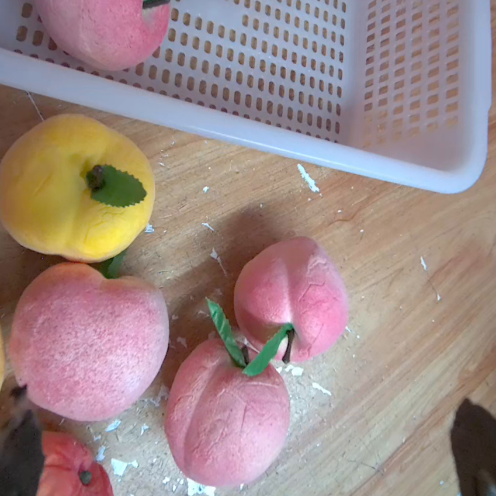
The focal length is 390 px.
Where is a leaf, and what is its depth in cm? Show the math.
Position in the image: (257, 367)
Opposite edges: (248, 375), (292, 325)
Apparent span = sqrt((292 - 248)^2 + (375 - 325)^2) = 67 px
Physical span: about 4.0 cm
Distance = focal length * physical span / apparent span = 390 * 4.0 / 67 = 23.3 cm
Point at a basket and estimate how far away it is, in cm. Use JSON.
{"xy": [339, 75], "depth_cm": 35.3}
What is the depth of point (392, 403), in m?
0.33
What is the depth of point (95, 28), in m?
0.22
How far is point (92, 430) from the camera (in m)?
0.24
